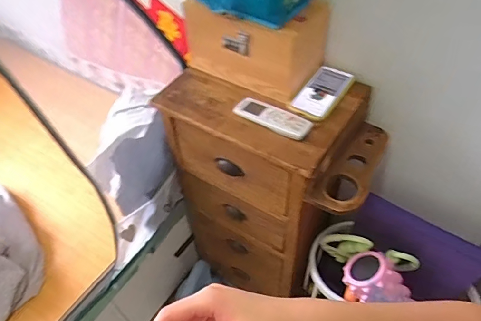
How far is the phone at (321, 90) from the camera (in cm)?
80.6
